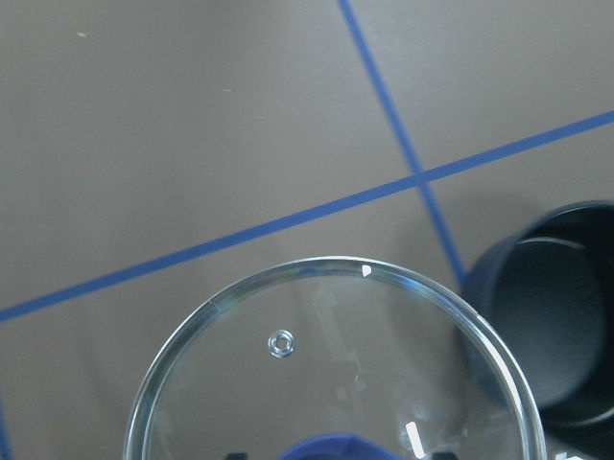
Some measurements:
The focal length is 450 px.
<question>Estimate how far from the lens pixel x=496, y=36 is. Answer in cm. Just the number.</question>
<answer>40.8</answer>
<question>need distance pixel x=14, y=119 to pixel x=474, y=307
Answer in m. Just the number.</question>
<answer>0.429</answer>
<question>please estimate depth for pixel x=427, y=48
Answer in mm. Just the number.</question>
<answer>407</answer>
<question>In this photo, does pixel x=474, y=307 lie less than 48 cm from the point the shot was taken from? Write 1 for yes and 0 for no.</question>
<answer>1</answer>
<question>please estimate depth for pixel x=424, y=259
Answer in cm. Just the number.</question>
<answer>37.7</answer>
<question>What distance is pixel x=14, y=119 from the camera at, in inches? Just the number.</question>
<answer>16.0</answer>
